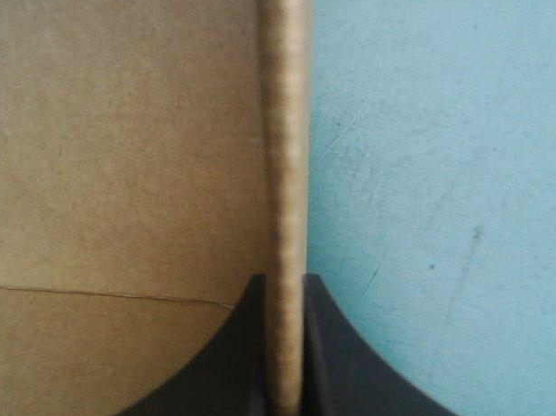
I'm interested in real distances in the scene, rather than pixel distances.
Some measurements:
The distance from the spot at (459, 390) to the spot at (80, 185) is 26 cm.
Between the spot at (336, 193) and the spot at (95, 35), the one closer to the camera is the spot at (95, 35).
From the lens, the spot at (435, 352) is about 30 cm away.
